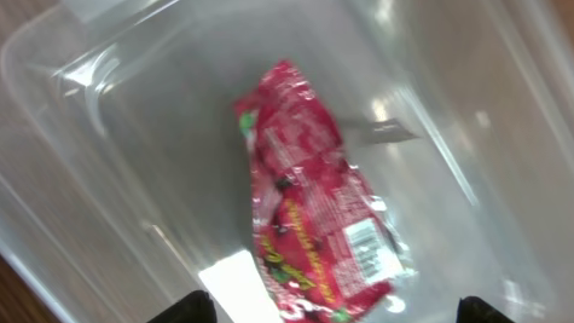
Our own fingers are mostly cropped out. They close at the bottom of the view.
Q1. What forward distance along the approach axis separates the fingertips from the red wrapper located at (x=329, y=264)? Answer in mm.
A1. 86 mm

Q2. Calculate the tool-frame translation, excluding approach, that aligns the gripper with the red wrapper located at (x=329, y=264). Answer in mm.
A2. Left: 3 mm, down: 55 mm

